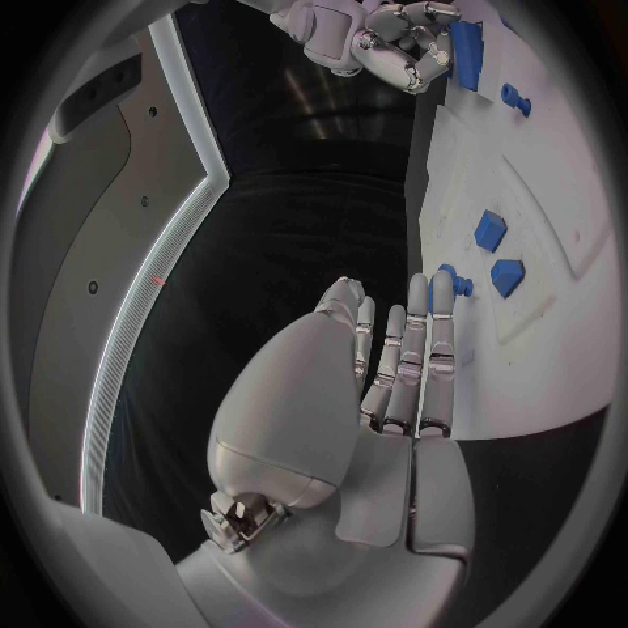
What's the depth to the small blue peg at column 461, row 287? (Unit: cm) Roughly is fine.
Depth: 11 cm.
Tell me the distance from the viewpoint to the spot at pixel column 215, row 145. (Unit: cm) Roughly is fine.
Roughly 116 cm.
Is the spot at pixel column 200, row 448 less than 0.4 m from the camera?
no
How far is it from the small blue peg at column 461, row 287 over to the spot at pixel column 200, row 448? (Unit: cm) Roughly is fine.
Approximately 88 cm.
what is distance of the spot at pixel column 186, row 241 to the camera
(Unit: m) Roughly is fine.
Somewhere near 1.14 m.
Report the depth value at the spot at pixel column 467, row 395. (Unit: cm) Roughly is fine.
The depth is 11 cm.
